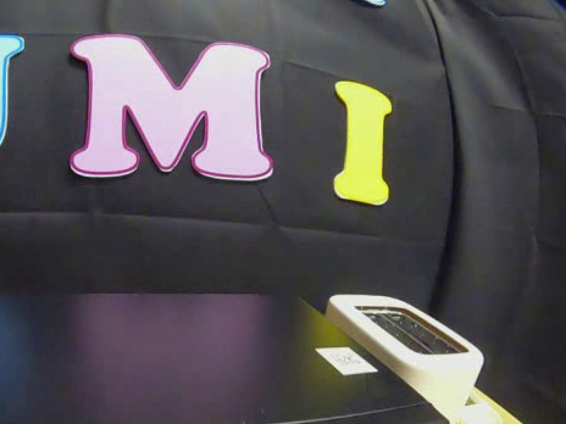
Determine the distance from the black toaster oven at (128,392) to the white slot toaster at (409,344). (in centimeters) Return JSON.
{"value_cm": 31.1}

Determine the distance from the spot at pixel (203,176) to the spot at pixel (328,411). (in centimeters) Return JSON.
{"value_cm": 57.0}

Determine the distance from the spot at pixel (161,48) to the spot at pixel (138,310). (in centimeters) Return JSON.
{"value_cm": 58.6}

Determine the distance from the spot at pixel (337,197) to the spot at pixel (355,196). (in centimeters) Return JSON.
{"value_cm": 5.2}

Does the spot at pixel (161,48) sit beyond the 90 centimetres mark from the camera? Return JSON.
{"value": false}

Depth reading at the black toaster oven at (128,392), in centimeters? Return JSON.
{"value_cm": 15.5}

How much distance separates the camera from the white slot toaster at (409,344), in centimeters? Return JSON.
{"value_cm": 38.3}

